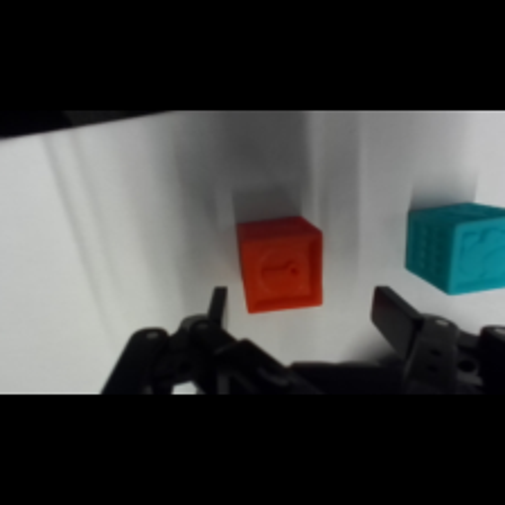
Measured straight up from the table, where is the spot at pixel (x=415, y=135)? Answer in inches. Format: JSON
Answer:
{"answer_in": 0.0}
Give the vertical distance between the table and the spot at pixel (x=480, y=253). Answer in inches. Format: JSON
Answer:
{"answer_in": 1.9}
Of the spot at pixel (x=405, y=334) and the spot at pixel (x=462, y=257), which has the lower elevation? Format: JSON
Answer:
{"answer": "spot at pixel (x=462, y=257)"}
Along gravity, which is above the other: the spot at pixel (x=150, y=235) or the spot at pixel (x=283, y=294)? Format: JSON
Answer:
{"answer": "spot at pixel (x=283, y=294)"}
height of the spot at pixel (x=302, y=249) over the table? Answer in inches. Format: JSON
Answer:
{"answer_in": 1.8}
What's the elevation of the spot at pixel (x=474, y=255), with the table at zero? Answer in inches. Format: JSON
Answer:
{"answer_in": 1.9}
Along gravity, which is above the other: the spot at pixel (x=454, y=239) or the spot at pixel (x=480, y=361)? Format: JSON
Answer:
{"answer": "spot at pixel (x=480, y=361)"}
